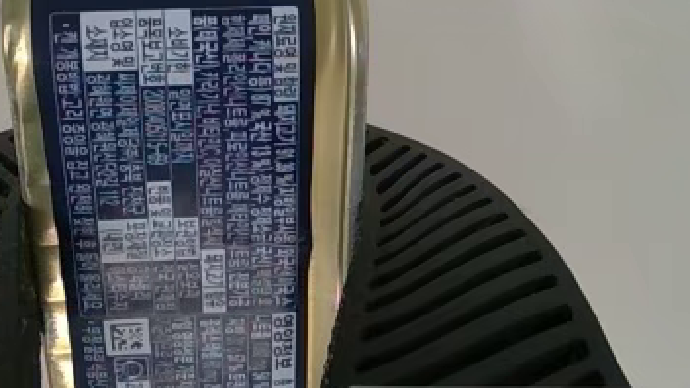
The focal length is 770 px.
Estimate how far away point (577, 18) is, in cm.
26.0
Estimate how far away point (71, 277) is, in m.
0.106
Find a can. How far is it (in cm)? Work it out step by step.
Location: (185, 61)
Opposite edges: (25, 199), (359, 176)
Size in the image = sqrt((359 - 25)^2 + (199 - 176)^2) = 335 px
Real size: about 4.5 cm
Distance = focal length * real size / size in the image = 770 * 4.5 / 335 = 10.3 cm
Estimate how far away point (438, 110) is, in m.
0.254
